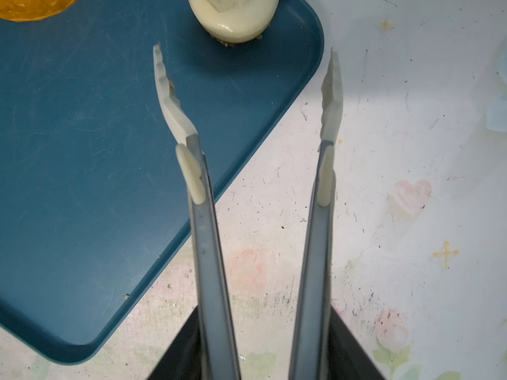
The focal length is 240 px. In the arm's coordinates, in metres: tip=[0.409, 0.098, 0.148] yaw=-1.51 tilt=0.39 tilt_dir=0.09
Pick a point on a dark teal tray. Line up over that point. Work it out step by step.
Dark teal tray: pixel (55, 215)
Where the gripper would land: (258, 225)
Gap right in the image ≈ -0.187 m
Gap up in the image ≈ 0.012 m
Image right, in the arm's axes = (cos(yaw), sin(yaw)) = (cos(-1.51), sin(-1.51)) = (0.061, -0.998)
Image up, in the arm's axes = (-sin(yaw), cos(yaw)) = (0.998, 0.061)
Move = gap right × image right + gap up × image up = -0.187 × (0.061, -0.998) + 0.012 × (0.998, 0.061) = (0.001, 0.187) m
Target = tip + move = (0.409, 0.098) + (0.001, 0.187) = (0.410, 0.285) m
Distance to move = √(0.001² + 0.187²) = 0.187 m
Already lined up (within 0.02 m)? 0.187 ≥ 0.02, so no
